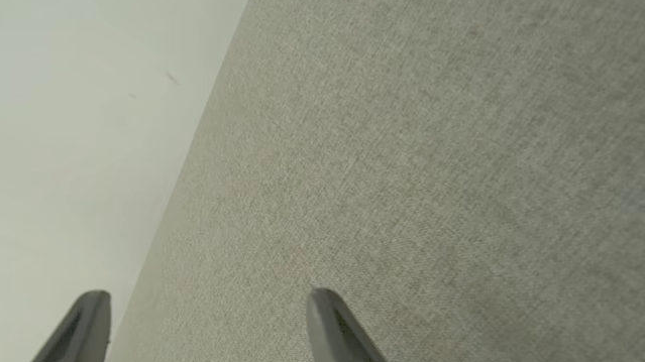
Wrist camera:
Input: Estimate the distance that separates the surface at (466, 26) and the surface at (346, 190).
Output: 0.065 meters
Input: Is the surface at (438, 218) or the surface at (230, 269) the nearer one?
Output: The surface at (438, 218)
Input: Which is further into the scene, the surface at (272, 233) or the surface at (466, 26)?
Output: The surface at (272, 233)
Input: I want to know how far the surface at (455, 357) is from the camera.
Output: 0.141 meters
